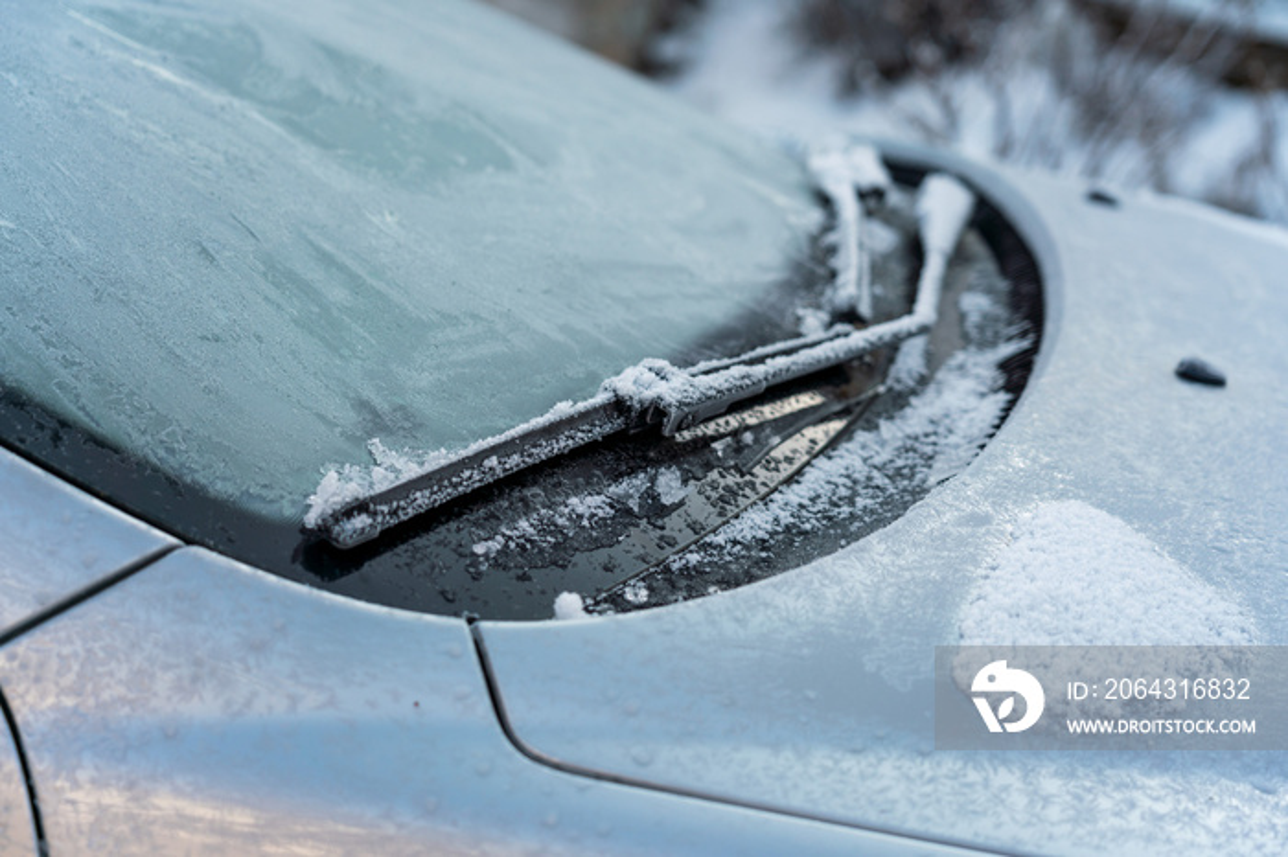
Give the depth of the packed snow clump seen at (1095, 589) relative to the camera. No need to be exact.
44 inches
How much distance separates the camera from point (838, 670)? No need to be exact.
41 inches
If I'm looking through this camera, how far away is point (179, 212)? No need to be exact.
47 inches
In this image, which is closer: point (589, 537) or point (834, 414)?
Point (589, 537)
